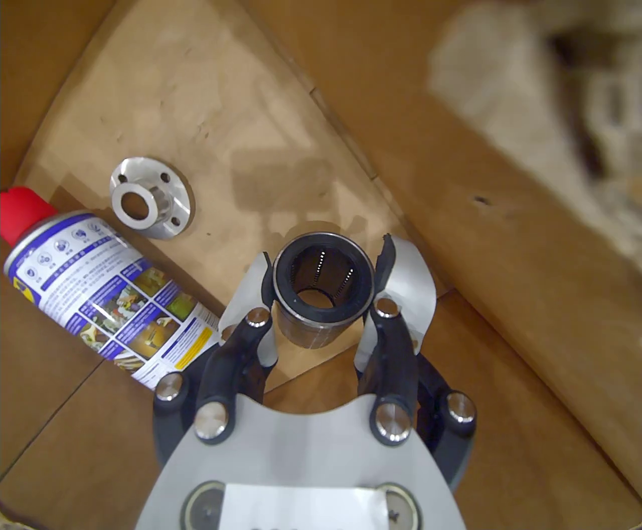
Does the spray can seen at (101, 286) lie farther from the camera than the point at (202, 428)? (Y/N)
Y

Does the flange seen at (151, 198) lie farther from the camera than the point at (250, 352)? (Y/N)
Y

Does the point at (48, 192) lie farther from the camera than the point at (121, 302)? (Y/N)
Y

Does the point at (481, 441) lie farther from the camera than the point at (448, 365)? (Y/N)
N

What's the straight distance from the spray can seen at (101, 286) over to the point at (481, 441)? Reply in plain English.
In the real scene, the spray can seen at (101, 286) and the point at (481, 441) are separated by 0.22 m, point to point.

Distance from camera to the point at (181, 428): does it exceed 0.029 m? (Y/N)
Y

